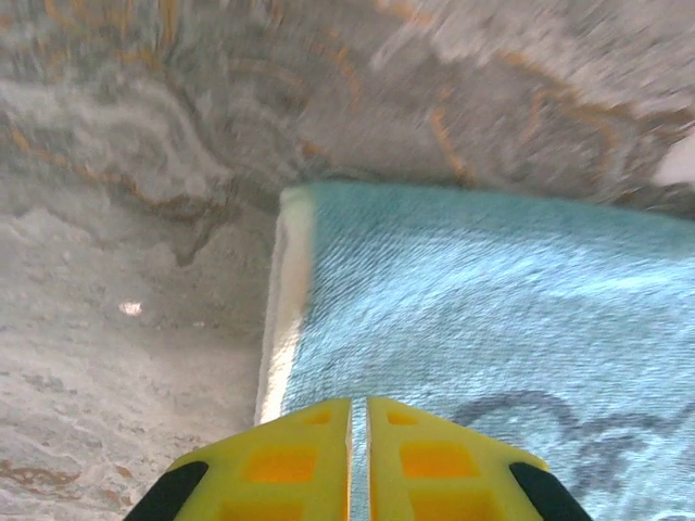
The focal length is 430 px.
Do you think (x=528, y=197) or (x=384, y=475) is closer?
(x=384, y=475)

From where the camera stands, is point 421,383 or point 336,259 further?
point 421,383

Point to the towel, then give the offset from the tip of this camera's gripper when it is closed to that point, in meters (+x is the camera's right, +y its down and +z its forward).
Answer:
[489,294], offset (0.034, -0.026, 0.017)

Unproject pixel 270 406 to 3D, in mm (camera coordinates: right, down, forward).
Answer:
(-21, 38, 110)

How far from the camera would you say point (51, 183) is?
0.081 meters

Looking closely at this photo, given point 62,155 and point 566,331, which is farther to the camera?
point 566,331

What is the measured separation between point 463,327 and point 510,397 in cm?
3.3

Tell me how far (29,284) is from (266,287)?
0.048 m

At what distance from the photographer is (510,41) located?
0.091 meters

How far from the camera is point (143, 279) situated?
9.2 cm

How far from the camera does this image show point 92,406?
0.332 feet

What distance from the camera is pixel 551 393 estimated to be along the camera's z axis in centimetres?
13.0

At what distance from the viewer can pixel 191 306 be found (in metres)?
0.097

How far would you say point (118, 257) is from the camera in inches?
3.51

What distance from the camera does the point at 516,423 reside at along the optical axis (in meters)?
0.132

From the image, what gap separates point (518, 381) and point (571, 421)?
3.0cm

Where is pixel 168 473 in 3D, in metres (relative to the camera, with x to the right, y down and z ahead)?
(-0.027, 0.031, 0.061)

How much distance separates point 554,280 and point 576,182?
0.085 feet
